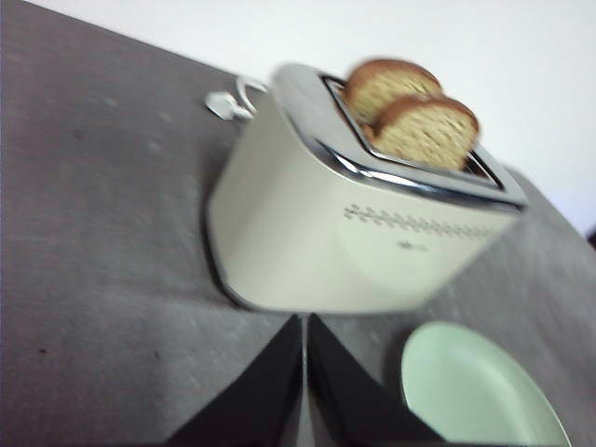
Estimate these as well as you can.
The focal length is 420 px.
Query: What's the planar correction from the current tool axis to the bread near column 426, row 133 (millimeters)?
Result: Go 94mm right and 21mm up.
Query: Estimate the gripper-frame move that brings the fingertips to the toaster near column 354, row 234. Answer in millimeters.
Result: You'd move 36mm right, 47mm down and 188mm forward.
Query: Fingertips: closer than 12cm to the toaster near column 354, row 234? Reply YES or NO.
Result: NO
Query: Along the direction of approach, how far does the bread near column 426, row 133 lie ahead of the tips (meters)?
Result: 0.233m.
